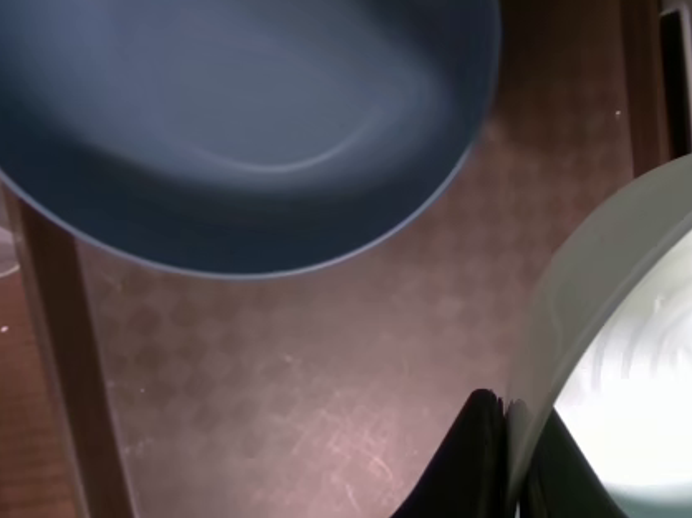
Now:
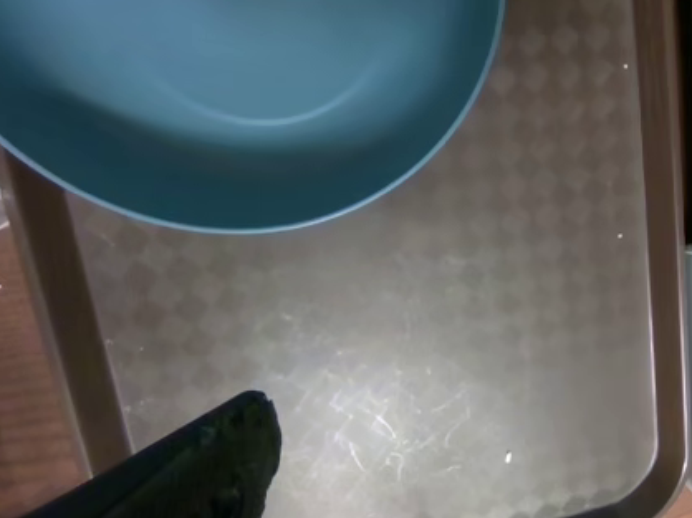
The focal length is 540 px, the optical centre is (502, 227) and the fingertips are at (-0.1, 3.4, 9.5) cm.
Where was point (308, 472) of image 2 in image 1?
[304, 514]
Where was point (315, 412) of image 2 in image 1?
[312, 453]
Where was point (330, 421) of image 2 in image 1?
[327, 462]
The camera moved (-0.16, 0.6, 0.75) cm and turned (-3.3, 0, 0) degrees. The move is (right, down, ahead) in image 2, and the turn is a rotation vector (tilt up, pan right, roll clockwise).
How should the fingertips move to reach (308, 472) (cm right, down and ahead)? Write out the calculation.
In image 1: (304, 514)
Lens distortion: small
Corrected for the turn = (304, 514) rotated by (3.3, 0, 0) degrees = (310, 475)
Shift in y = 475 − 472 = 3 px, too small to triangulate
Estimated depth ≈ 27.4 cm
Right of the camera ≈ -9.9 cm
Down from the camera ≈ 12.6 cm
Offset = (right, down, depth) − fingertips = (-9.9, 12.6, 27.4) − (-0.1, 3.4, 9.5) = (-9.8, 9.2, 17.9) cm
Would the fingertips close on that exact spot? no
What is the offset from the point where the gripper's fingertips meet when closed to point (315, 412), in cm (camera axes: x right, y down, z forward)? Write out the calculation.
In image 1: (312, 453)
Lens distortion: small
Corrected for the turn = (312, 453) rotated by (3.3, 0, 0) degrees = (316, 417)
Shift in y = 417 − 412 = 5 px, too small to triangulate
Estimated depth ≈ 27.0 cm
Right of the camera ≈ -9.4 cm
Down from the camera ≈ 9.4 cm
Offset = (right, down, depth) − fingertips = (-9.4, 9.4, 27.0) − (-0.1, 3.4, 9.5) = (-9.3, 6.0, 17.5) cm
Would the fingertips close on that exact spot? no
